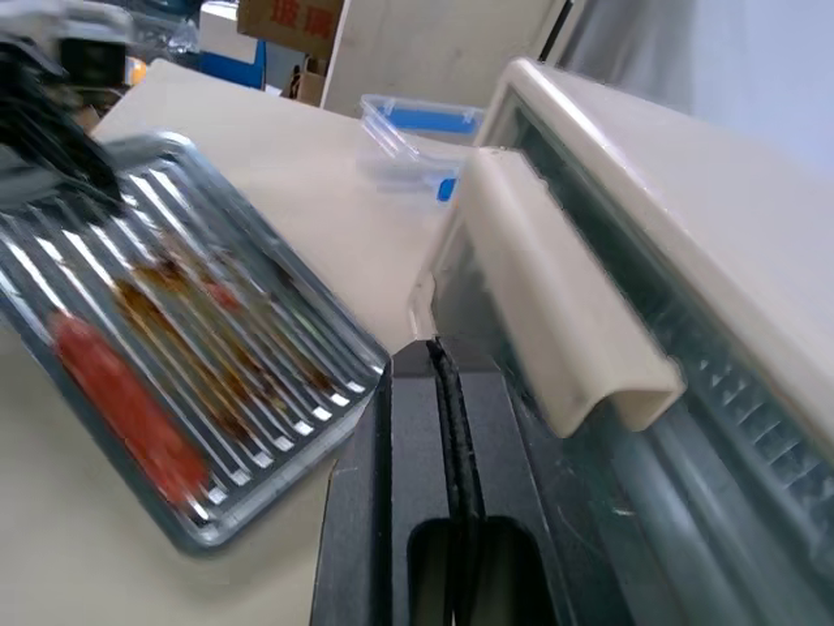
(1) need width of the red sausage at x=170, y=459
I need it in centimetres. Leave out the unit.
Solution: 2
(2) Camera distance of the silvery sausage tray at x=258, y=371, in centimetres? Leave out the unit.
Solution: 30
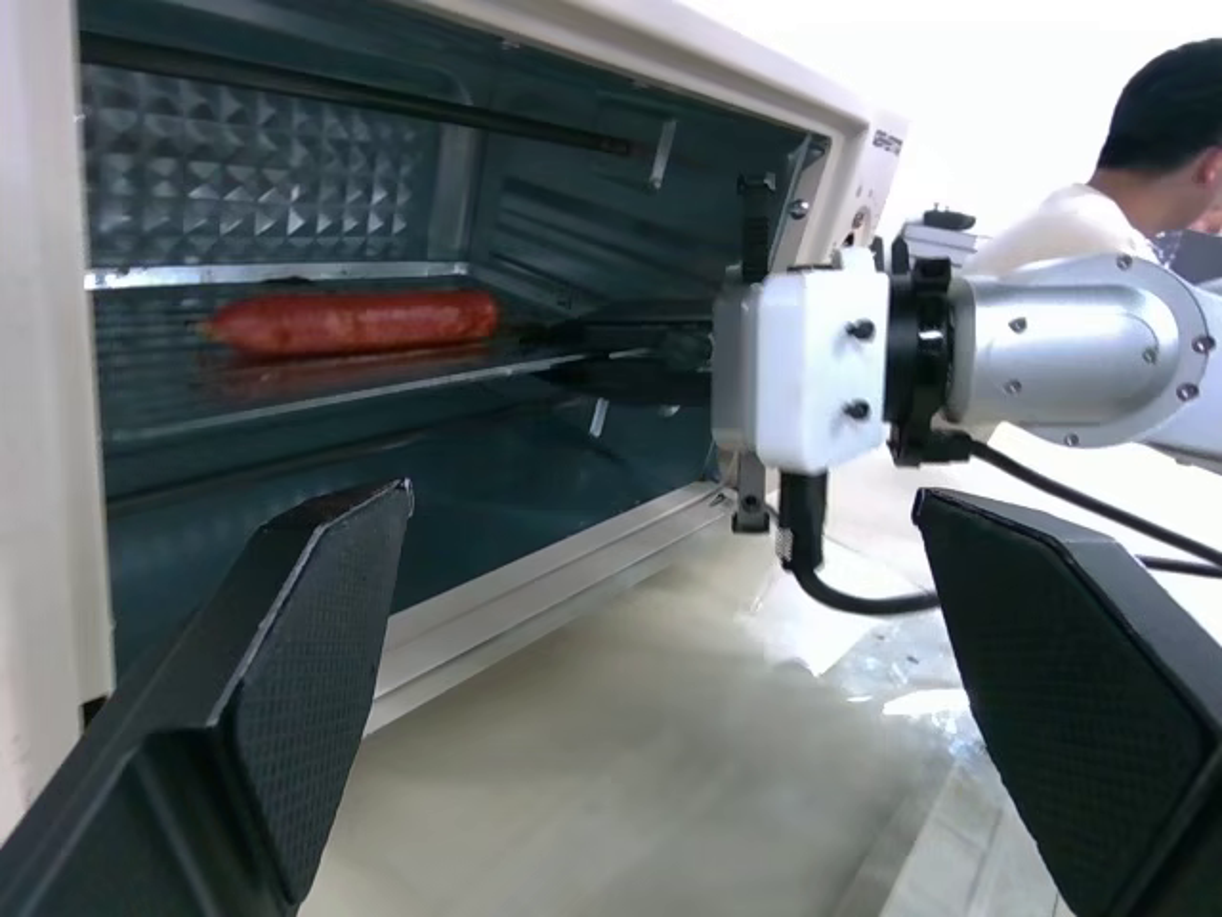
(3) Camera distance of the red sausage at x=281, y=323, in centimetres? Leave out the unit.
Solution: 26
